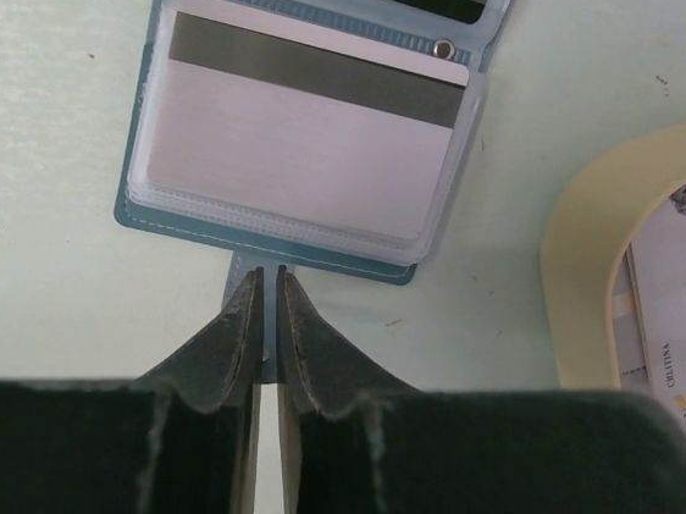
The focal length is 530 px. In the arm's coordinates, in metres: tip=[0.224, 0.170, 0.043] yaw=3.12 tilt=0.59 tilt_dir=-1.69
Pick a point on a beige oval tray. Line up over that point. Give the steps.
Beige oval tray: pixel (630, 178)
Spot straight below the gripper: (264, 249)
Gap right in the image ≈ 0.103 m
Gap up in the image ≈ 0.028 m
Image right, in the arm's axes = (cos(yaw), sin(yaw)) = (cos(3.12), sin(3.12)) = (-1.000, 0.022)
Image up, in the arm's axes = (-sin(yaw), cos(yaw)) = (-0.022, -1.000)
Move = gap right · image right + gap up · image up = 0.103 · (-1.000, 0.022) + 0.028 · (-0.022, -1.000) = (-0.104, -0.026) m
Goal = tip + move = (0.224, 0.170) + (-0.104, -0.026) = (0.120, 0.144) m
Length of the move = √((-0.104)² + (-0.026)²) = 0.107 m
Lined up to begin with (within 0.02 m)? 0.107 ≥ 0.02, so no
